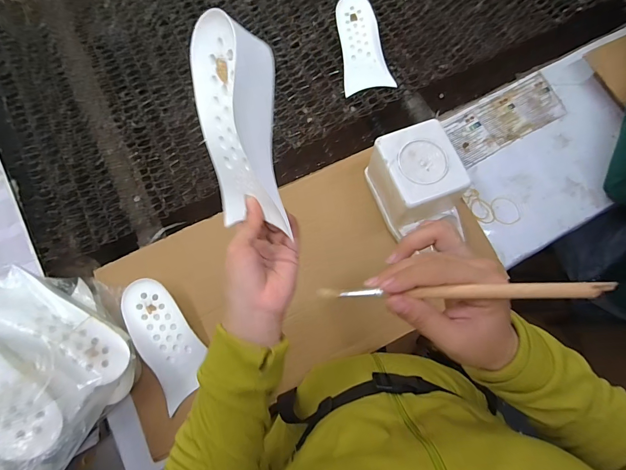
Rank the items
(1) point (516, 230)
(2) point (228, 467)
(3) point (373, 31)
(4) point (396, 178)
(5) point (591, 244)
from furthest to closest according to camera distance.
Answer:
(5) point (591, 244)
(3) point (373, 31)
(1) point (516, 230)
(4) point (396, 178)
(2) point (228, 467)

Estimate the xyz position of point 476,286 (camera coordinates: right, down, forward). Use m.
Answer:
(0.102, 0.032, 0.216)

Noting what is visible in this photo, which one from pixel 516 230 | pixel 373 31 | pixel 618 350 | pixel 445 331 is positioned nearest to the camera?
pixel 445 331

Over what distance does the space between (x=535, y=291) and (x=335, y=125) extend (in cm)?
49.5

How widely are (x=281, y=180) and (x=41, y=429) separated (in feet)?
1.982

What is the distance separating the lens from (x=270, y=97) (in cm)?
29.5

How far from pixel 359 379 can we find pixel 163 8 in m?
0.779

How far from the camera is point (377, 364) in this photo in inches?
16.50

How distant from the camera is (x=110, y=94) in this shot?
67.5cm

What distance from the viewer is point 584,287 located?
0.189 meters

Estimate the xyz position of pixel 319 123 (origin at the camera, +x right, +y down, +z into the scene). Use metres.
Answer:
(0.012, -0.202, 0.638)

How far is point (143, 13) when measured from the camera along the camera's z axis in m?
0.706

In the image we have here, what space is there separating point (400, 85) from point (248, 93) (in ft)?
1.497

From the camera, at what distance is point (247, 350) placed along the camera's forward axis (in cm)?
29.8

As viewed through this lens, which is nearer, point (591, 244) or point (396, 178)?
point (396, 178)

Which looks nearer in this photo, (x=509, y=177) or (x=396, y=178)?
(x=396, y=178)

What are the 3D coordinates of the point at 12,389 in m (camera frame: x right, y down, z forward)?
(-0.321, 0.165, 0.384)

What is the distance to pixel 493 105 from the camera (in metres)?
0.600

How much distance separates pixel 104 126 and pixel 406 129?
1.793ft

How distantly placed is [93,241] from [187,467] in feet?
1.423

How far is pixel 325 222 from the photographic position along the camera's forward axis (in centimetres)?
59.0

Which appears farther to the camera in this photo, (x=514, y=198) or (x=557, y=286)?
(x=514, y=198)

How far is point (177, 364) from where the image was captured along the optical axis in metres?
0.492
